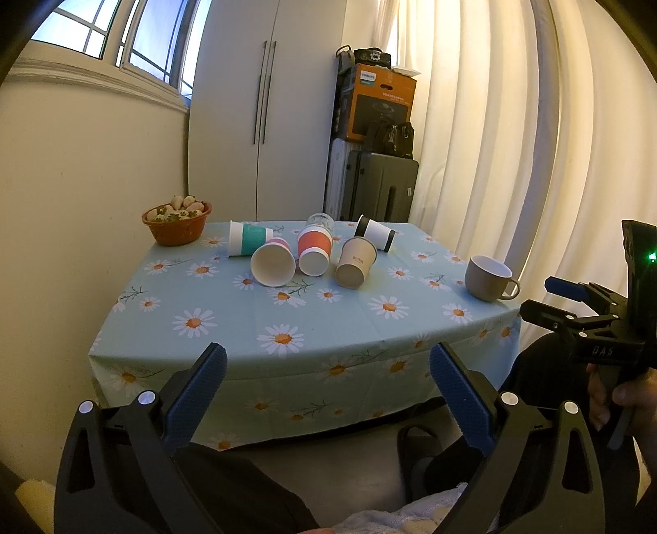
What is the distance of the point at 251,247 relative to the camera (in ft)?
1.600

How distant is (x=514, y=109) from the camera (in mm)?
688

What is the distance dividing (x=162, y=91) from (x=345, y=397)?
4.753 feet

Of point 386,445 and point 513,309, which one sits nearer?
point 513,309

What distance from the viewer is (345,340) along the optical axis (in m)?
0.331

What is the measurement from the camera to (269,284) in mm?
421

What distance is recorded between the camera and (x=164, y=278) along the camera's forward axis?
0.401 meters

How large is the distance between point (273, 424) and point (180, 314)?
0.234 m

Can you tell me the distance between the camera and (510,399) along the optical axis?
0.062m

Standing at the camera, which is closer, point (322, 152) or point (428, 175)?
point (428, 175)

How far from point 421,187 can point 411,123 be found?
0.493 meters

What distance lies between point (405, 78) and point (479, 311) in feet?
5.207

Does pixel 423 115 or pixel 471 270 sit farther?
pixel 423 115

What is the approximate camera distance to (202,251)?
0.508 m

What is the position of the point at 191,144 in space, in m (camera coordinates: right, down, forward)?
(-0.947, -0.887, 1.372)

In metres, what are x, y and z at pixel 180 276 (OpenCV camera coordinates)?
(-0.280, 0.003, 0.414)

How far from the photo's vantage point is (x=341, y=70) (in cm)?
134.1

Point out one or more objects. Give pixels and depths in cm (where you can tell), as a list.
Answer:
- box (380, 107): 132.9 cm
- white wardrobe (263, 123): 145.2 cm
- clear glass (320, 221)
- daisy tablecloth (312, 325): 35.3 cm
